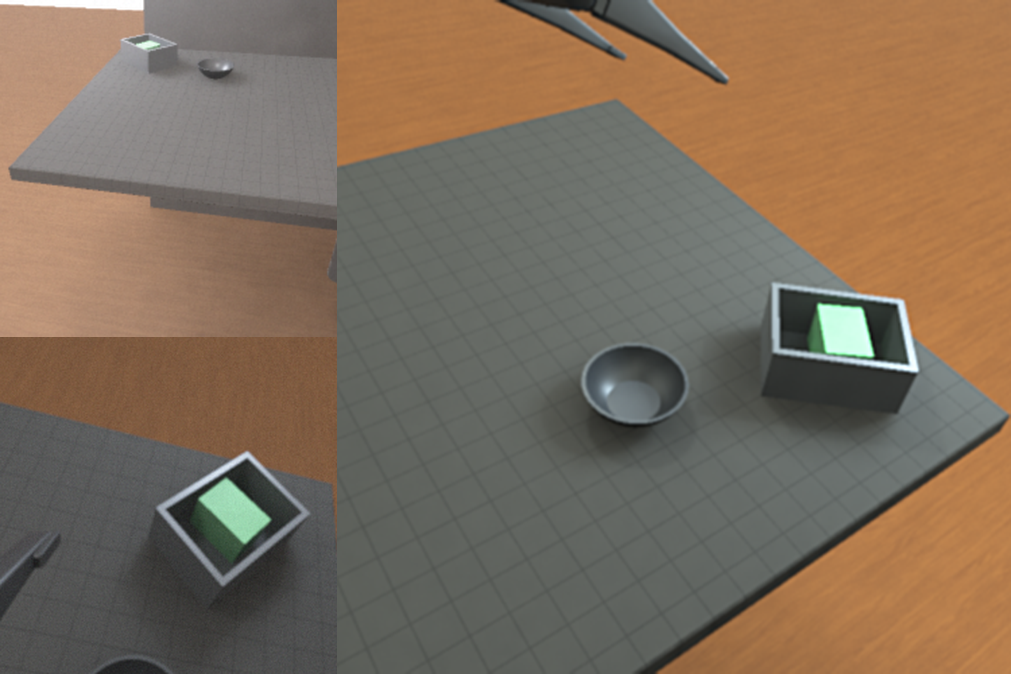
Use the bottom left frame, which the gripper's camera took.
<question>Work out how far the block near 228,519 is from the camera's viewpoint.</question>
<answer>46 centimeters.</answer>
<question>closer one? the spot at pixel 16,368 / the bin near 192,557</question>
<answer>The bin near 192,557.</answer>
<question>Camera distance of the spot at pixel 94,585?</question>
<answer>46 centimeters.</answer>
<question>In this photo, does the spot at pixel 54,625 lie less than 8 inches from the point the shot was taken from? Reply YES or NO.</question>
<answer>NO.</answer>
